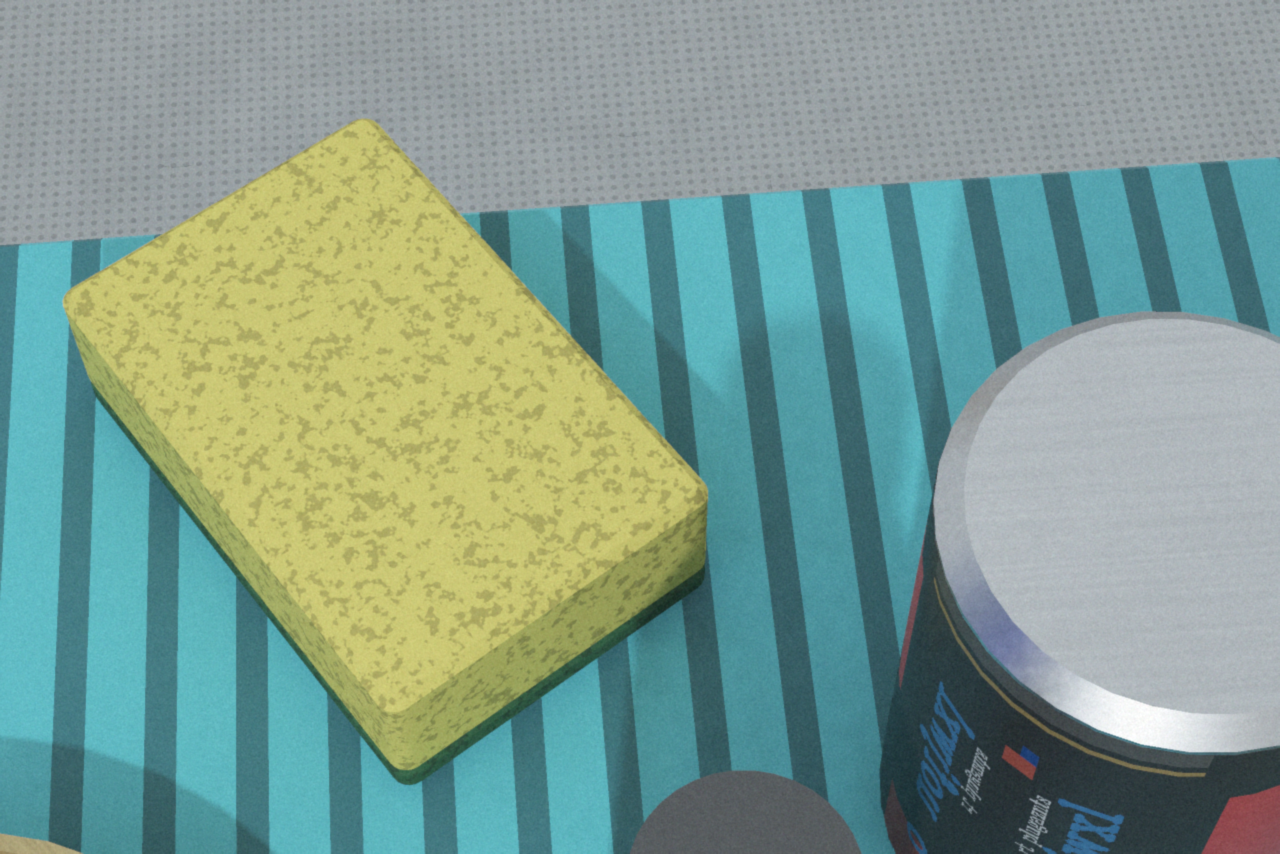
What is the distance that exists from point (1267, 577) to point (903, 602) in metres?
0.13

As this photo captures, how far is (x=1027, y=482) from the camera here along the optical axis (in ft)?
1.22

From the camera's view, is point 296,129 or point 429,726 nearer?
point 429,726

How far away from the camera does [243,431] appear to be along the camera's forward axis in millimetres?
462

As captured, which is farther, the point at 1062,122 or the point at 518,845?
the point at 1062,122

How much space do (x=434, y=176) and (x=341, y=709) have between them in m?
1.18

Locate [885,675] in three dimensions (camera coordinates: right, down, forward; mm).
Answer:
(46, 47, 476)

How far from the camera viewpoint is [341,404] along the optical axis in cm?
46.5

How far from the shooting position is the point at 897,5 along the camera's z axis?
1696 millimetres

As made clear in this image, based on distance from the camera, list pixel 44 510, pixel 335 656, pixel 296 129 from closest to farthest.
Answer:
1. pixel 335 656
2. pixel 44 510
3. pixel 296 129

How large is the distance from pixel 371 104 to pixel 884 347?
1.18 metres

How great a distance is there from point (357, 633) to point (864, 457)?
0.377 feet

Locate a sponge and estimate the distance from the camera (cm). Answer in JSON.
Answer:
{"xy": [391, 445], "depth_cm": 46.1}

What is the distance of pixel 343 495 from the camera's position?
455mm

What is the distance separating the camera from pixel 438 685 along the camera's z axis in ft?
1.44

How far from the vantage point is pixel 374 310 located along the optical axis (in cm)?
47.6

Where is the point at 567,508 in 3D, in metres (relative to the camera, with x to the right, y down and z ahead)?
(-0.013, 0.015, 0.454)

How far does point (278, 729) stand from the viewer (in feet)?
1.54
